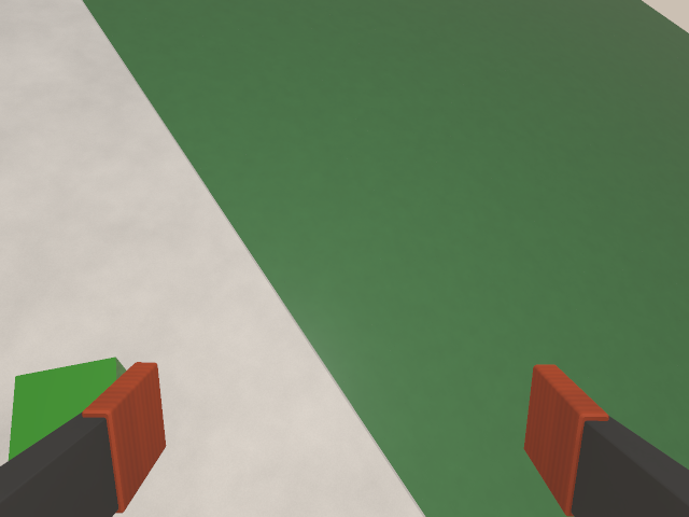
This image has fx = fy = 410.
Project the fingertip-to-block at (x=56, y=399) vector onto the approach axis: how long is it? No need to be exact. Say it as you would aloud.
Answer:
Three inches.
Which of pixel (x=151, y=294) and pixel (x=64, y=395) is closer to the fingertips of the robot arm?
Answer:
Pixel (x=64, y=395).
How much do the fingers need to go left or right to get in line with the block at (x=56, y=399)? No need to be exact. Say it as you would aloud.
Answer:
Five inches left.
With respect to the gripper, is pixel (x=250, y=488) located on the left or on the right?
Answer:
Left.
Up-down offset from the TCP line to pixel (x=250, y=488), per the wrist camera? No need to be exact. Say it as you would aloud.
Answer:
Four inches down.
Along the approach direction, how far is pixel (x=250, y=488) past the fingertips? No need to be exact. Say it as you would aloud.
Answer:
Four inches.
